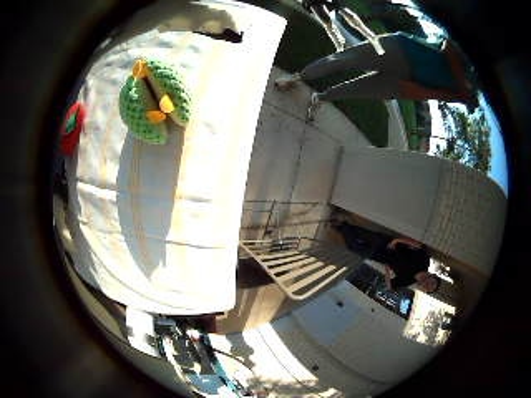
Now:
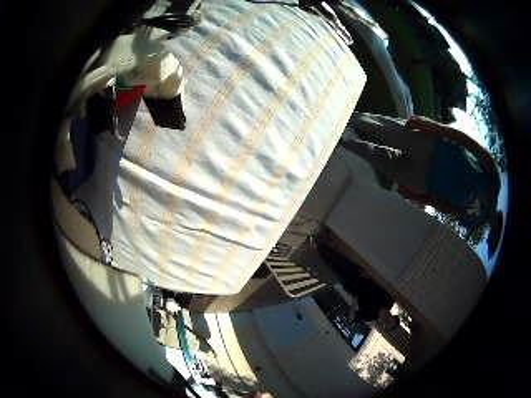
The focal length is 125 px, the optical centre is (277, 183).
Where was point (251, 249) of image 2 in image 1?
[205, 249]
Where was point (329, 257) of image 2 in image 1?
[348, 236]
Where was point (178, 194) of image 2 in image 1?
[104, 197]
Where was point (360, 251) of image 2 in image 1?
[377, 218]
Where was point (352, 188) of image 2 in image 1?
[346, 158]
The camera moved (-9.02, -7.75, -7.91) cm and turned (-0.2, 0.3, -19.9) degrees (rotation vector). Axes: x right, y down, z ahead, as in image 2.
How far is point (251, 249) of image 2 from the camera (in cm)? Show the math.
Same point in image 1: (205, 249)
Lens distortion: too large to triangulate
Depth ≈ 24.3 cm
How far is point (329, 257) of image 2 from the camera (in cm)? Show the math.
Same point in image 1: (348, 236)
Lens distortion: too large to triangulate
Depth ≈ 160.8 cm
